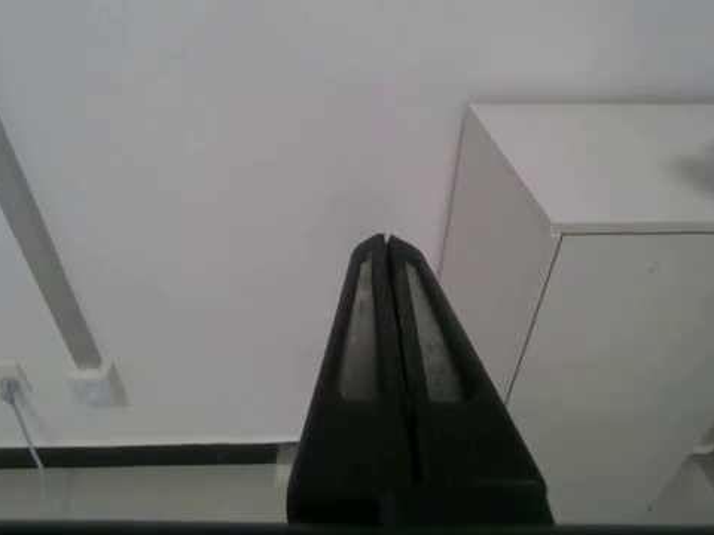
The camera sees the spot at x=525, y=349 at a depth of 40.8 cm.
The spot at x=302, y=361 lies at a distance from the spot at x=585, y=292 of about 53.0 cm.
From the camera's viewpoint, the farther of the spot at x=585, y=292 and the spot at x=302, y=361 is the spot at x=302, y=361.
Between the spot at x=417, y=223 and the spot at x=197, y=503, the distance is 69.0 cm.
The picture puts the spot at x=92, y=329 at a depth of 73.5 cm.
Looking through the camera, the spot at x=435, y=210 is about 64.4 cm away.
